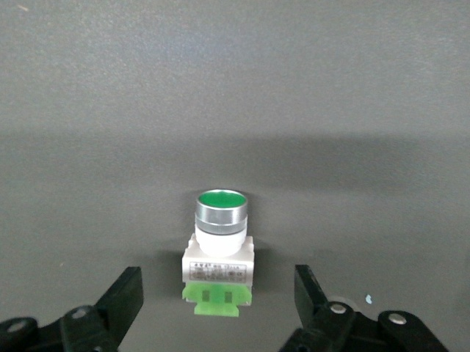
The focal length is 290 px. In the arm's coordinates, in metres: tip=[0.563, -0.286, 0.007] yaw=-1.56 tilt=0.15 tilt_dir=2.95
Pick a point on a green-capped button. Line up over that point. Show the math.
Green-capped button: at (217, 254)
Going straight down, the gripper lands at: (219, 286)
Gap right in the picture ≈ 0.001 m
Gap up in the picture ≈ 0.026 m
Picture right, in the arm's axes = (cos(yaw), sin(yaw)) = (cos(-1.56), sin(-1.56)) = (0.011, -1.000)
Picture up, in the arm's axes = (-sin(yaw), cos(yaw)) = (1.000, 0.011)
Move = gap right × picture right + gap up × picture up = 0.001 × (0.011, -1.000) + 0.026 × (1.000, 0.011) = (0.026, -0.001) m
New position = tip + move = (0.563, -0.286) + (0.026, -0.001) = (0.589, -0.287) m
Distance to move = √(0.026² + (-0.001)²) = 0.026 m
Lined up to begin with (within 0.02 m)? 0.026 ≥ 0.02, so no
